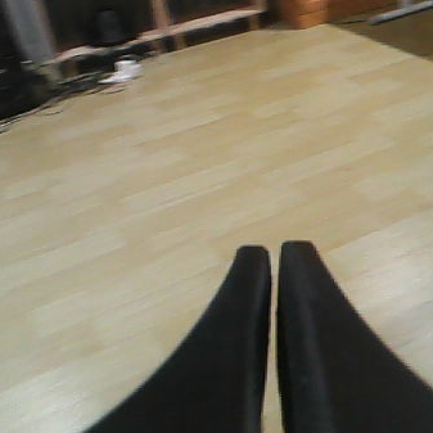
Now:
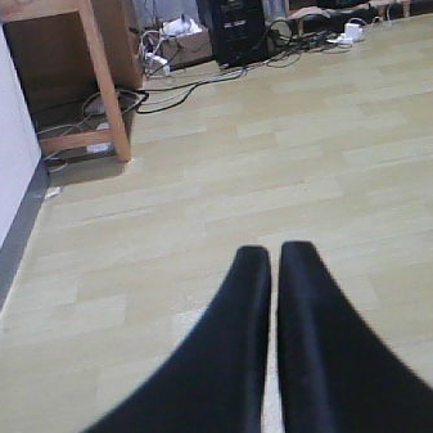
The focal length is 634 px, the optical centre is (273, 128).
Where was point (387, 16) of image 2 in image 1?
[159, 50]
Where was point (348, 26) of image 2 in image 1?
[120, 64]
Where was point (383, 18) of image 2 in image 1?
[156, 52]
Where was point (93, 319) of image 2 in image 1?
out of view
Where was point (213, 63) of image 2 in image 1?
out of view
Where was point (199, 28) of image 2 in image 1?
out of view
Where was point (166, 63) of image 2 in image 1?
out of view
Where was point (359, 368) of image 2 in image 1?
on the gripper
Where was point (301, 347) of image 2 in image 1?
on the gripper
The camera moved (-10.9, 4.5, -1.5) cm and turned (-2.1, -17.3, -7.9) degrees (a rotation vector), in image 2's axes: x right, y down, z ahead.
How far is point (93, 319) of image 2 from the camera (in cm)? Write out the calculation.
Same point in image 1: out of view, so can't triangulate
Depth by eye: about 153.6 cm
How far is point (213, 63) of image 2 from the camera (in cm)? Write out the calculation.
Same point in image 1: out of view, so can't triangulate
Depth by eye: about 317.6 cm
